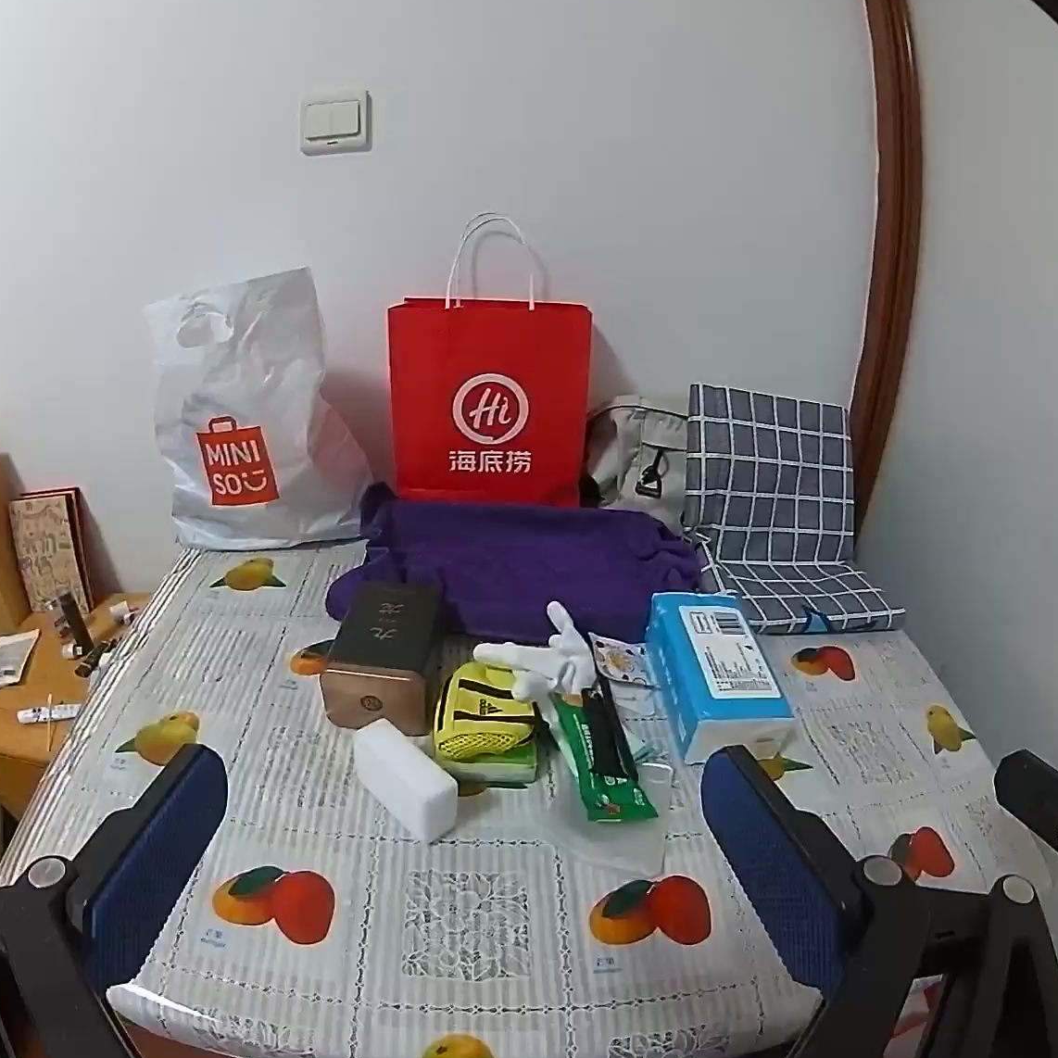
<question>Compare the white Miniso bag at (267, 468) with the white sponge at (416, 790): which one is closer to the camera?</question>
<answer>the white sponge</answer>
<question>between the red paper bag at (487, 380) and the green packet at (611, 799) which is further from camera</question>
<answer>the red paper bag</answer>
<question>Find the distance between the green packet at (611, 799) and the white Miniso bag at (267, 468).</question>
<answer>~46.3 cm</answer>
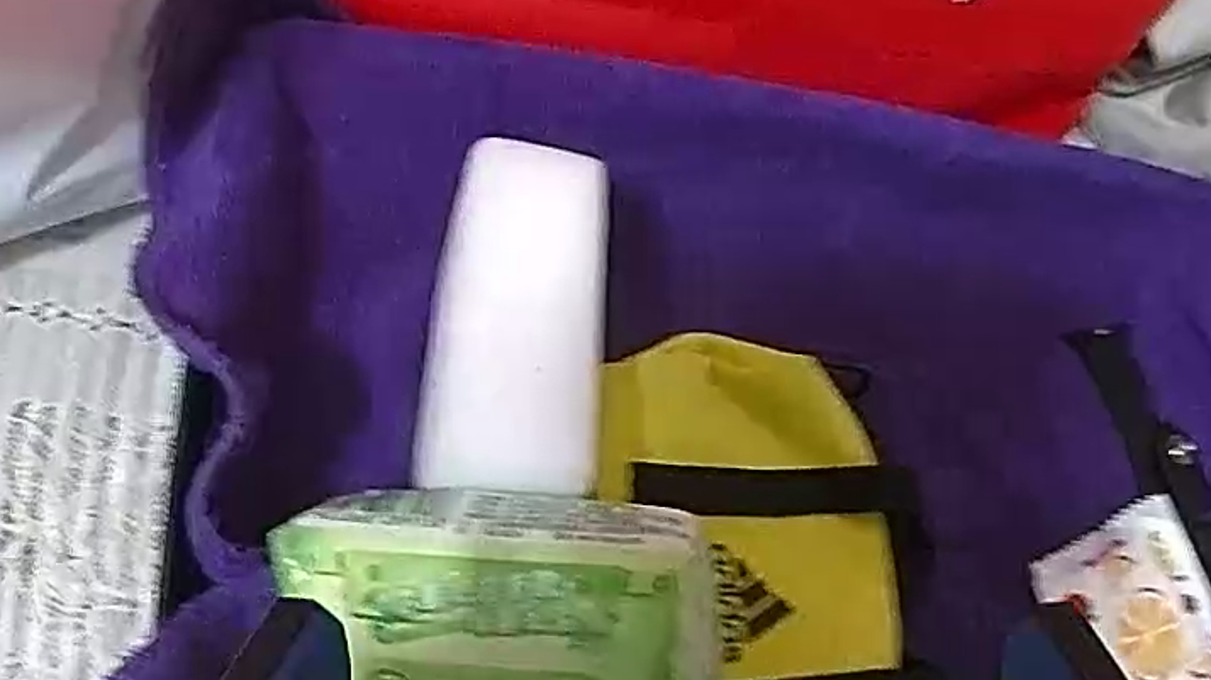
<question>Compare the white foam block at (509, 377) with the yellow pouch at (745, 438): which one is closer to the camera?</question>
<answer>the white foam block</answer>
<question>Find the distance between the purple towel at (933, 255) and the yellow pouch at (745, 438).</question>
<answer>~11.0 cm</answer>
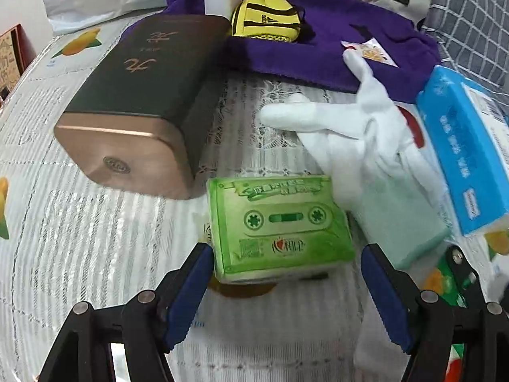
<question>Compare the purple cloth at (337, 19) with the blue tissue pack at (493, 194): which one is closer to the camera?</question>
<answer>the blue tissue pack</answer>
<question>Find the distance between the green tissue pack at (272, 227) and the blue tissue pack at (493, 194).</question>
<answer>~16.2 cm</answer>
